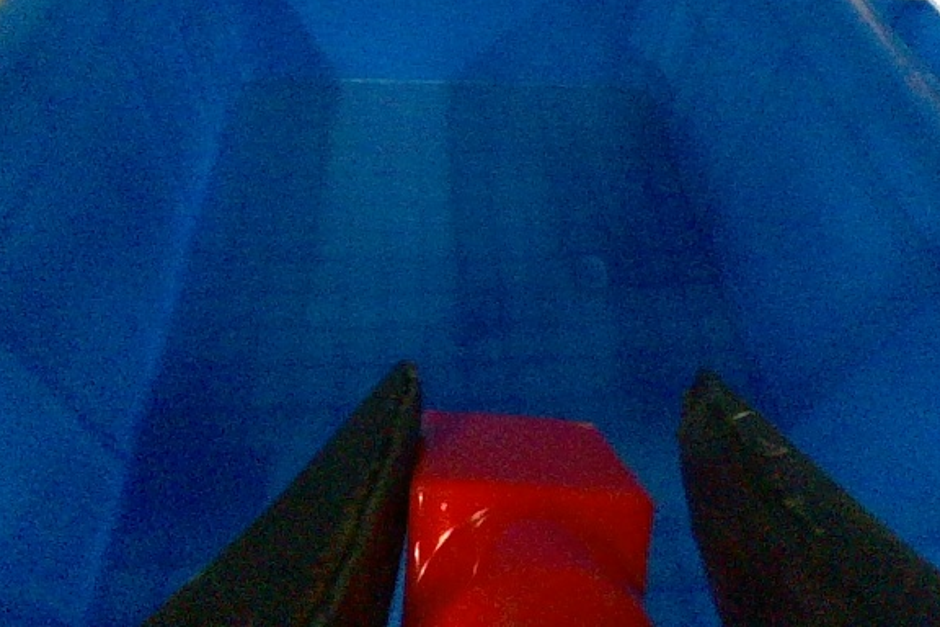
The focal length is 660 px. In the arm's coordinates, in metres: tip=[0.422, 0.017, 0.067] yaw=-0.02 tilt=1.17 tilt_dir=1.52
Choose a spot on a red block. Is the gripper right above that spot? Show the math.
Red block: at (518, 520)
Going straight down, the gripper lands at: (543, 398)
Error right in the image ≈ -0.006 m
Error up in the image ≈ -0.021 m
Image right, in the arm's axes = (cos(yaw), sin(yaw)) = (cos(-0.02), sin(-0.02)) = (1.000, -0.020)
Image up, in the arm's axes = (-sin(yaw), cos(yaw)) = (0.020, 1.000)
Move = error right × image right + error up × image up = -0.006 × (1.000, -0.020) + (-0.021) × (0.020, 1.000) = (-0.006, -0.021) m
New position = tip + move = (0.422, 0.017) + (-0.006, -0.021) = (0.416, -0.004) m
Distance to move = √((-0.006)² + (-0.021)²) = 0.022 m
Lined up (within 0.02 m)? 0.022 ≥ 0.02, so no
